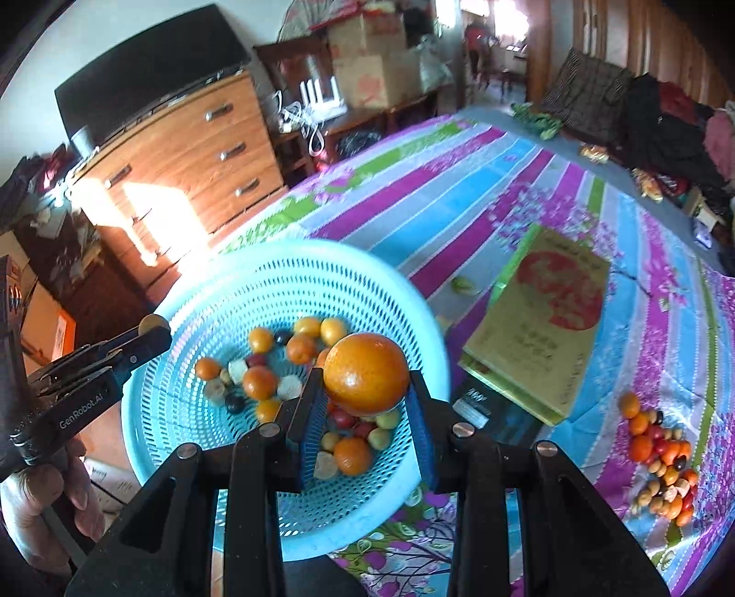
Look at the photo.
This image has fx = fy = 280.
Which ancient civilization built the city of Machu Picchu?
Machu Picchu was built by the Inca civilization.
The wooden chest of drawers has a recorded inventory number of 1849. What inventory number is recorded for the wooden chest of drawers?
Its recorded inventory number is 1849.
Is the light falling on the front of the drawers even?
No, bright patches of sunlight fall on part of the drawer fronts.
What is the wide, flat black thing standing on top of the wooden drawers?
It looks like a television.
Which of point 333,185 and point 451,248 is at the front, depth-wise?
That's point 451,248.
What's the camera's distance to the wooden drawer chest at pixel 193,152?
I'd estimate 30.3 inches.
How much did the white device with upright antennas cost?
I can't tell its price.
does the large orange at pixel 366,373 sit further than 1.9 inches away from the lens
Yes
